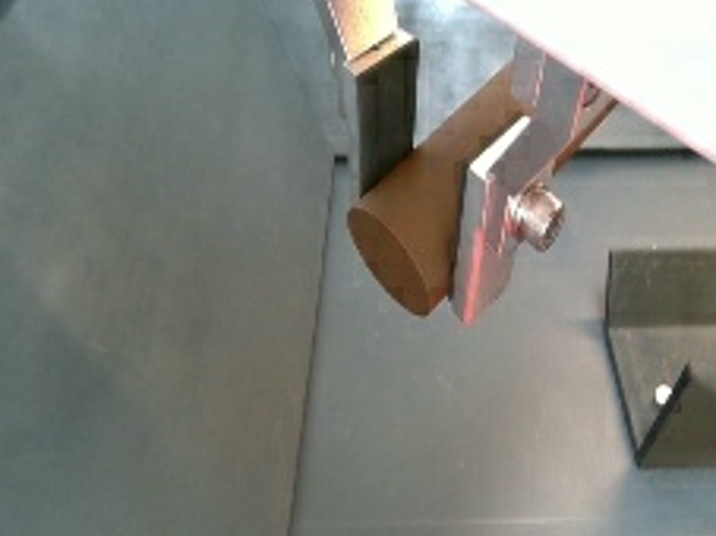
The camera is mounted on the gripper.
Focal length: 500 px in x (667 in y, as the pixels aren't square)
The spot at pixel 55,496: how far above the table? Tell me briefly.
Its height is 9.4 centimetres.

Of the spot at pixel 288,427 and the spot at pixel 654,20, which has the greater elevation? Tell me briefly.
The spot at pixel 654,20 is higher.

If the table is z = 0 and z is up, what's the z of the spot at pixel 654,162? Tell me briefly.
Its height is 0.0 centimetres.

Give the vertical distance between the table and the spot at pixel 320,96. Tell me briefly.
Its height is 3.6 centimetres.

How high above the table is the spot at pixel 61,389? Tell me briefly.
Its height is 10.3 centimetres.

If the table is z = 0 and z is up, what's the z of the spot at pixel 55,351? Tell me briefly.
It's 10.9 centimetres up.

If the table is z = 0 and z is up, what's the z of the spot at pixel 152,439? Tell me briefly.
It's 7.2 centimetres up.

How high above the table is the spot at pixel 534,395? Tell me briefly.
It's 0.0 centimetres up.

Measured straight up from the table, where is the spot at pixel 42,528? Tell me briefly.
It's 9.5 centimetres up.

